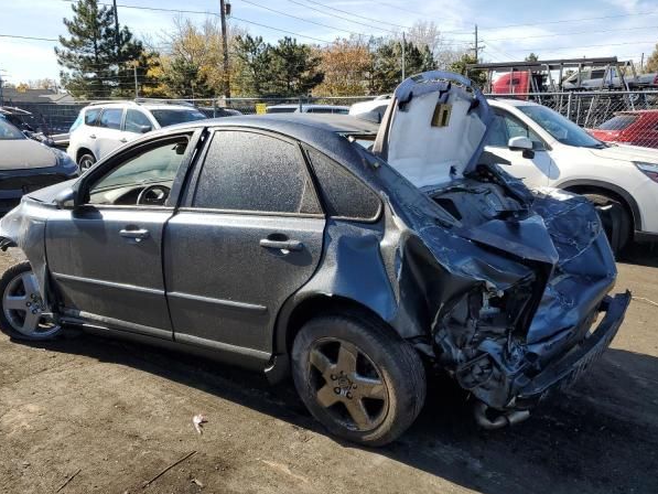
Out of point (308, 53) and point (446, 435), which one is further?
point (308, 53)

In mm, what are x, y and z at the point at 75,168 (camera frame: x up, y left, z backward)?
(1138, 3659, -8371)

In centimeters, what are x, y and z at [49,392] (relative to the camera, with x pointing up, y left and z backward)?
(-91, 175, -363)

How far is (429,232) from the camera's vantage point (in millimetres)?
2689

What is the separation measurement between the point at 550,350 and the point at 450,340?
63 cm

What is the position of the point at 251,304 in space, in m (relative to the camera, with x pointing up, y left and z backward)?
(-0.31, 0.41, -3.10)

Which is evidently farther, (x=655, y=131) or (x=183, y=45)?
(x=183, y=45)

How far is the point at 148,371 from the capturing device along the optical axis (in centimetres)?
392

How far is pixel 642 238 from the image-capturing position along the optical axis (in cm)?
648

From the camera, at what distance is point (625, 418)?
3.29m

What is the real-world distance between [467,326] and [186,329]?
1659 mm

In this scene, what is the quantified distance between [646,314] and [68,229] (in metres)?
4.66

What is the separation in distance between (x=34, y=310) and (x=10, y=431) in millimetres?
1308

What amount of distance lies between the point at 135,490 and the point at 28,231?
2179 mm

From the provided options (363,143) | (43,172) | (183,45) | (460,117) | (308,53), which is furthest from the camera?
(183,45)

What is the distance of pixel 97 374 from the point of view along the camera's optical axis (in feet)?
12.7

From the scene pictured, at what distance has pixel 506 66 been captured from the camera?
67.9ft

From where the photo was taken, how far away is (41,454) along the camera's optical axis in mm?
2988

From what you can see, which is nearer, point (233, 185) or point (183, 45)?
point (233, 185)

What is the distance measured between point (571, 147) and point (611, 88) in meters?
18.8

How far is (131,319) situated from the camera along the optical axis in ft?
12.0

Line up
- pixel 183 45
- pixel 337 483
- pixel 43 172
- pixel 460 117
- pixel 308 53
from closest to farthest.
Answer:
1. pixel 337 483
2. pixel 460 117
3. pixel 43 172
4. pixel 308 53
5. pixel 183 45

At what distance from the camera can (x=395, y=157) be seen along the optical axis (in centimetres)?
339
